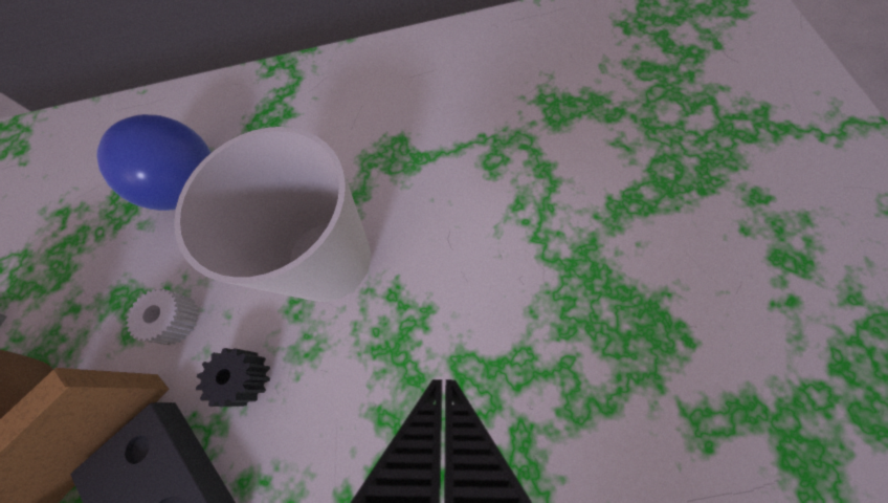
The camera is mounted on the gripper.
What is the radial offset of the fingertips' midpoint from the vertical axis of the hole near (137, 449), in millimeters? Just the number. 191
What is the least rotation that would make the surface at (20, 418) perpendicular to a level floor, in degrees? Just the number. 90
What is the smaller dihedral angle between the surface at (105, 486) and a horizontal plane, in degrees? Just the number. 0
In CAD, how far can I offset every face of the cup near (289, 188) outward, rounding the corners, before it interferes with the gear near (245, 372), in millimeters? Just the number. 42
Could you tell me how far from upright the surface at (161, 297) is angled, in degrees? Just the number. 89
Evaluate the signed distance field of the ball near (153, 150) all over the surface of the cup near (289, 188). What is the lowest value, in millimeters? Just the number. 68
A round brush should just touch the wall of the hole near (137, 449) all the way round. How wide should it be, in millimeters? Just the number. 15
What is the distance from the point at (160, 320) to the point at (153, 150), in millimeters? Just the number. 110
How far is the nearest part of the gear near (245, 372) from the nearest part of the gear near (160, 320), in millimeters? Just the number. 38
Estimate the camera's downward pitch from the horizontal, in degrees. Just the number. 68
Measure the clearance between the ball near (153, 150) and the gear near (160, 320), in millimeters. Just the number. 58
